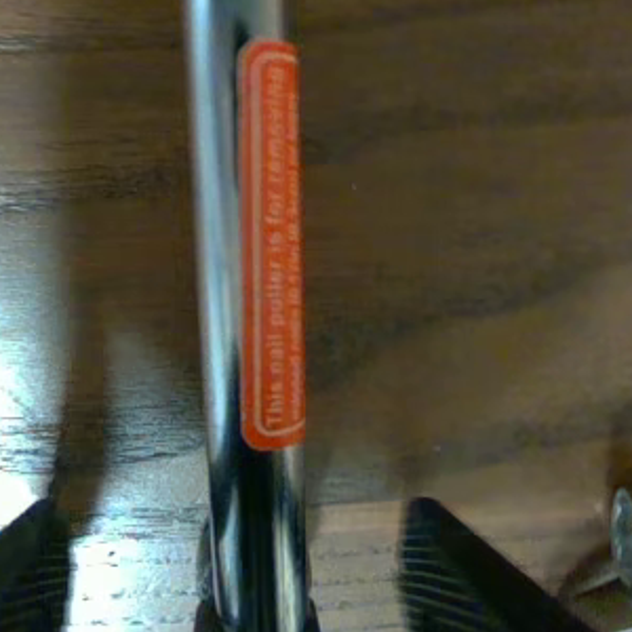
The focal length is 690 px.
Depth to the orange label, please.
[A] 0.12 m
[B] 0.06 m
[B]
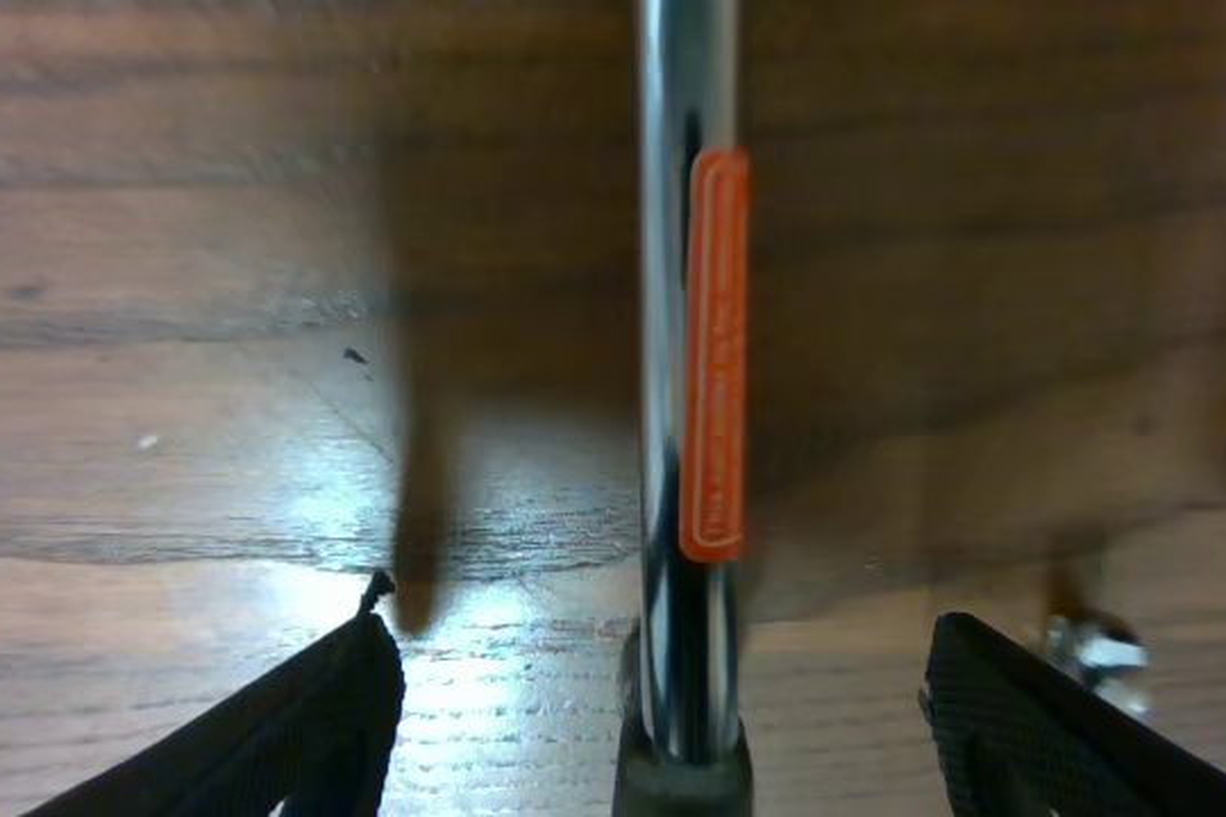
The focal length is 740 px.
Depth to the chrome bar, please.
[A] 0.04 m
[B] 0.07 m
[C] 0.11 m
[B]
